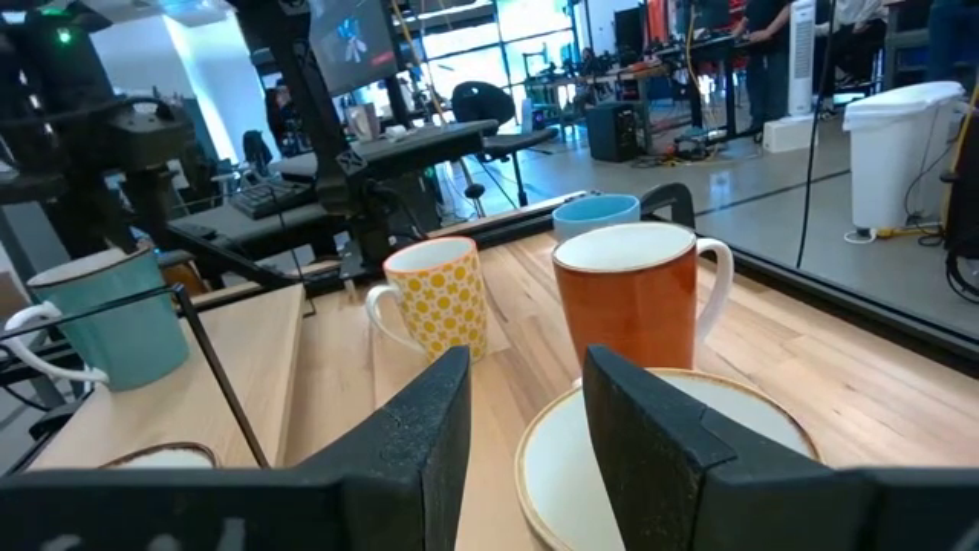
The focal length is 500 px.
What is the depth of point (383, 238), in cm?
74.6
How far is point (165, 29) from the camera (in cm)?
376.1
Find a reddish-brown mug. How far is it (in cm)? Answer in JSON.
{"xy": [627, 262], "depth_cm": 31.1}
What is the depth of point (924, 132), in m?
2.277
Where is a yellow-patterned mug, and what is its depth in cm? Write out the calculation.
Pixel: (433, 273)
Edges: (366, 299), (484, 299)
Size in the image = 484 - 366 = 118 px
Actual size ≈ 10.4 cm
Depth = focal length × actual size / size in the image = 500 × 10.4 / 118 = 44.1 cm
